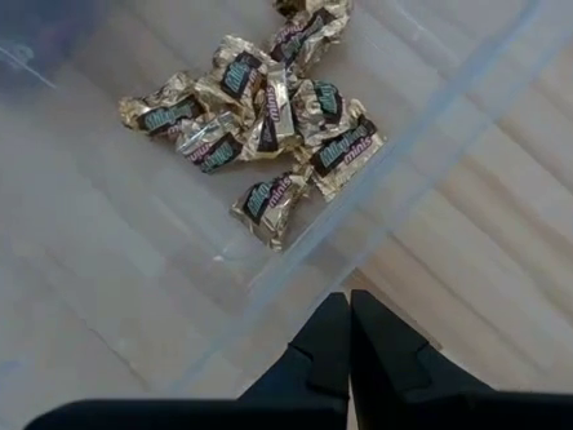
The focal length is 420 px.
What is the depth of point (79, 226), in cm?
25.9
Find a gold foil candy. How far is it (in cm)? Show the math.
Pixel: (154, 114)
Endpoints: (129, 127), (195, 97)
Apparent span = √((195 − 129)² + (127 − 97)²) = 72 px
True span ≈ 4.5 cm
Distance = focal length × true span ÷ apparent span = 420 × 4.5 ÷ 72 = 26.2 cm
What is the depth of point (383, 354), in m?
0.07
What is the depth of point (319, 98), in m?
0.24
